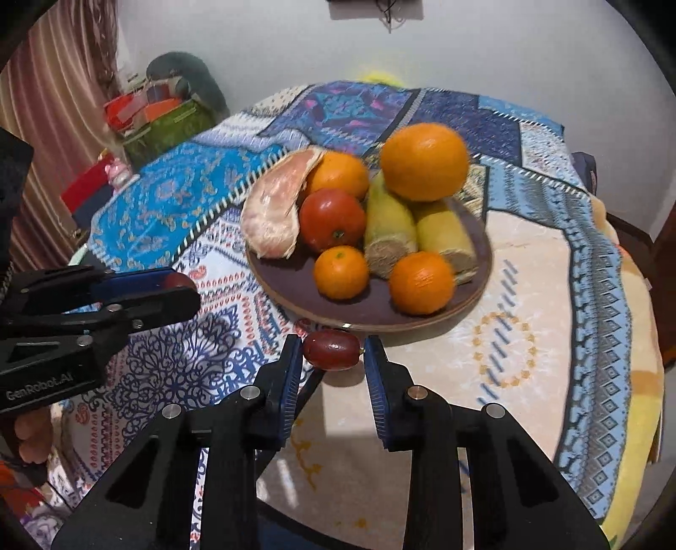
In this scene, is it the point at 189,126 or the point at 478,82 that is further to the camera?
the point at 189,126

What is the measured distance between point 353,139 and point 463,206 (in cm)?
21.2

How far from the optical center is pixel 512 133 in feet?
0.99

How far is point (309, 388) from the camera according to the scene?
0.14m

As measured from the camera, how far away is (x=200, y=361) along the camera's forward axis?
15.6cm

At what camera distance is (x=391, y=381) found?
0.08 metres

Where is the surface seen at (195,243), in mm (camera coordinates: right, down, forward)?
(-128, -35, 224)

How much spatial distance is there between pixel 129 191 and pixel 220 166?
0.482 ft

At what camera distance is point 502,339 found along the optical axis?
14.3 centimetres

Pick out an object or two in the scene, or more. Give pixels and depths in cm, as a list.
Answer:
- tomato (331, 218): 16.9 cm
- brown plate (291, 279): 17.6 cm

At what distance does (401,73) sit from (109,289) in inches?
51.20

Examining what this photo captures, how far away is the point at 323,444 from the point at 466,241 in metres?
0.14

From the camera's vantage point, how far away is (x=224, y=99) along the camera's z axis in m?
1.16

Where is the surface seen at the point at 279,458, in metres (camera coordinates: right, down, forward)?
(-0.028, 0.096, 0.115)

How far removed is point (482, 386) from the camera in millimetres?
128

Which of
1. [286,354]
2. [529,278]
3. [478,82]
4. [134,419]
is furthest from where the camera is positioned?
[478,82]

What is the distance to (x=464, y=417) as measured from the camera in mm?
64

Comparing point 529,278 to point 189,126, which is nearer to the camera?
point 529,278
